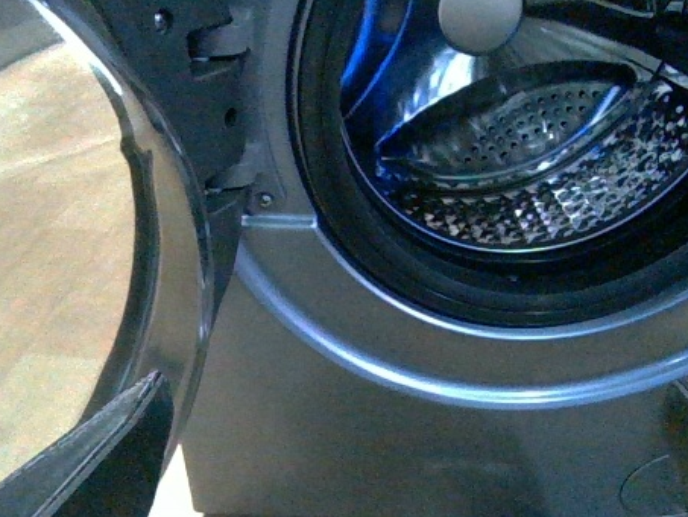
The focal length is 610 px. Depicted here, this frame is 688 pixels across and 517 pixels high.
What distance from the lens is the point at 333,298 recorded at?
0.51 m

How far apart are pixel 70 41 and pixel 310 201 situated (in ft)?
0.88

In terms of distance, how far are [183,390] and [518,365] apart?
1.081 feet

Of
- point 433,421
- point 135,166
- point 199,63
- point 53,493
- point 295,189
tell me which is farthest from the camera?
point 433,421

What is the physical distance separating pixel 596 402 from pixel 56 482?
57.2 centimetres

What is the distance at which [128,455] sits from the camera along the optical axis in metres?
0.08

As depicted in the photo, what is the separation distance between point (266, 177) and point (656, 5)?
448mm

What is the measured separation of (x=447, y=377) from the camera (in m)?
0.55

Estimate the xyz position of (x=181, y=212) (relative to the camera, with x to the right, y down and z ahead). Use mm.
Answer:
(-73, -20, 274)

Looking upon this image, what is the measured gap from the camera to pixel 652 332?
514mm

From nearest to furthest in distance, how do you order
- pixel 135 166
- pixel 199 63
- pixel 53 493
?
pixel 53 493 < pixel 135 166 < pixel 199 63

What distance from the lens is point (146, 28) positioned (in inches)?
11.63

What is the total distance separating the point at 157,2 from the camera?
0.982 ft

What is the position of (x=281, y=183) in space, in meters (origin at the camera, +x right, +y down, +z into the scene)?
(-0.045, -0.055, 0.448)

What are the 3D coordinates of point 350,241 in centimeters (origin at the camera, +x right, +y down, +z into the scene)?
(0.5, -1.3, 48.6)

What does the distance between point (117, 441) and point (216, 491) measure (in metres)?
0.63

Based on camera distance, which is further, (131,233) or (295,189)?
(295,189)

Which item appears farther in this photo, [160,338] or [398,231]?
[398,231]

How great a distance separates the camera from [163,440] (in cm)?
9.9

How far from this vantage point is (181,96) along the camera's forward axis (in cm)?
32.9

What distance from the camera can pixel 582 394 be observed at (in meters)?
0.54

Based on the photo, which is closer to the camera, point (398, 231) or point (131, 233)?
point (131, 233)
